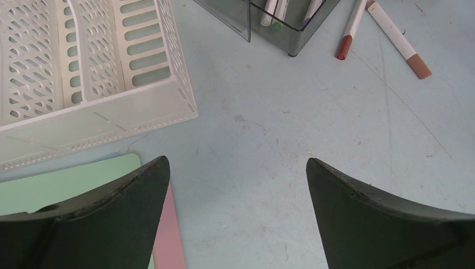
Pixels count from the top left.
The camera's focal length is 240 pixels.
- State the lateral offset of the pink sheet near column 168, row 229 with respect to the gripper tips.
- 7 cm left
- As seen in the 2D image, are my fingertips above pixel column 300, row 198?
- yes
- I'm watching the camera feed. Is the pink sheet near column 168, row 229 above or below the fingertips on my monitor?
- below
